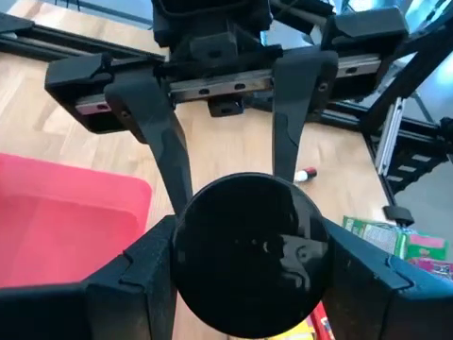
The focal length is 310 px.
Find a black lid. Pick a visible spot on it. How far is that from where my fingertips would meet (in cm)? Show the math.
Where the fingertips would meet: pixel (246, 226), depth: about 11.0 cm
Black lid: pixel (249, 250), depth: about 8.0 cm
Forward = object depth - fingertip depth = 8.0 - 11.0 = -3.0 cm
Right of the fingertips: about -0.2 cm
Down from the fingertips: about 0.1 cm
Total distance = sqrt(forward^2 + right^2 + down^2) = sqrt((-3.0)^2 + (-0.2)^2 + 0.1^2) = 3.0 cm
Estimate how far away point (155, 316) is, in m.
0.062
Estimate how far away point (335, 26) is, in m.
0.143
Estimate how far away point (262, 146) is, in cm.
54.9
